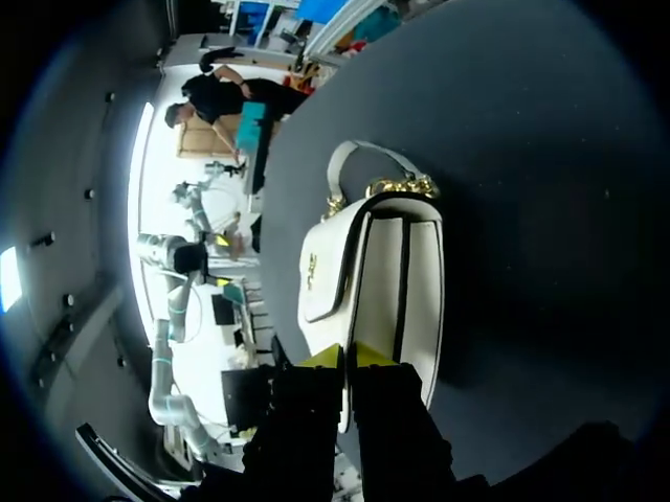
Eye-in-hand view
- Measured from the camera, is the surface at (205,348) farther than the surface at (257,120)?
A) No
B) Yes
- B)
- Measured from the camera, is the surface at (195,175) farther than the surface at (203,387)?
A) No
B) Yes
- A)
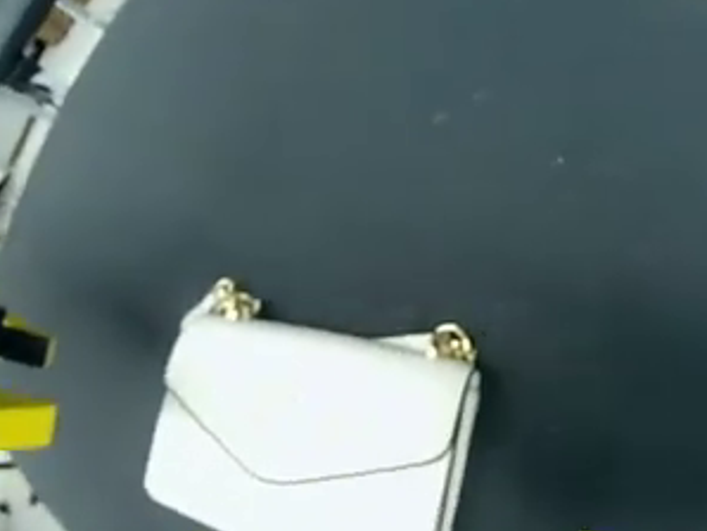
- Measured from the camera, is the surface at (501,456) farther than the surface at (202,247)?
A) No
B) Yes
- A)
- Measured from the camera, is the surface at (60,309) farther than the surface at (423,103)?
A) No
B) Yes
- B)
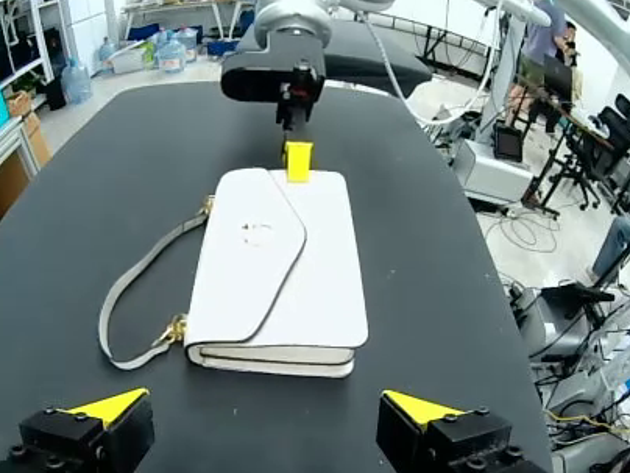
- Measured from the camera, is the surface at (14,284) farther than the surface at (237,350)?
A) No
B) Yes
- B)
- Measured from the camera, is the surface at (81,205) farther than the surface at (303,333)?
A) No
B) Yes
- B)
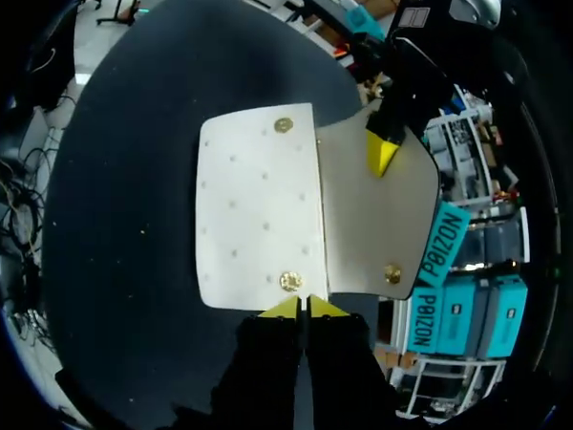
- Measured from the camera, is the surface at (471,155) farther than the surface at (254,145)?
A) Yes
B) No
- A)
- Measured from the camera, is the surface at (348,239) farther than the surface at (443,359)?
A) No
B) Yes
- A)
